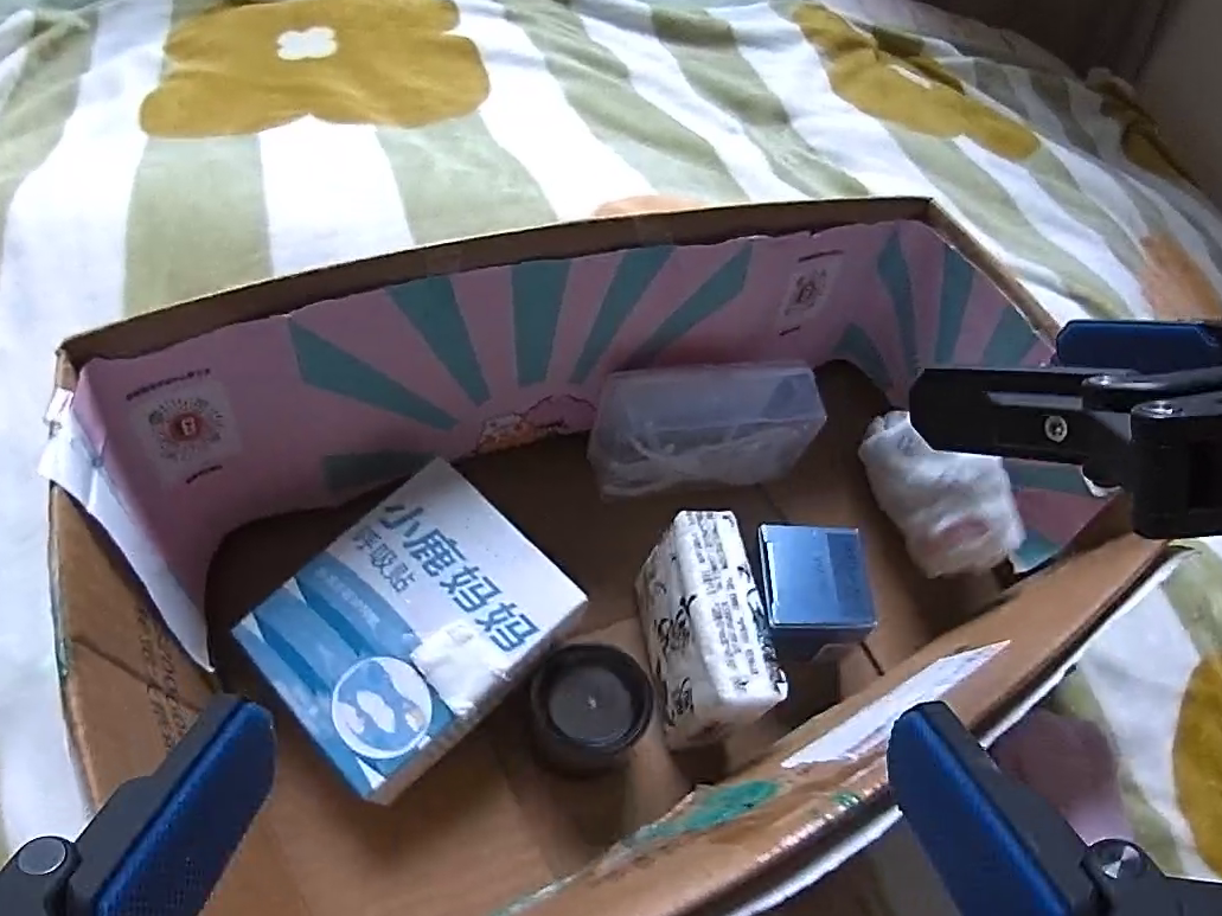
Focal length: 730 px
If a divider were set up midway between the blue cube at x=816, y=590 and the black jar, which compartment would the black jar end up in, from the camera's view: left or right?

Left

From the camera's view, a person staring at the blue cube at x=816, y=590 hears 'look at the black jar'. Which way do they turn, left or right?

Left

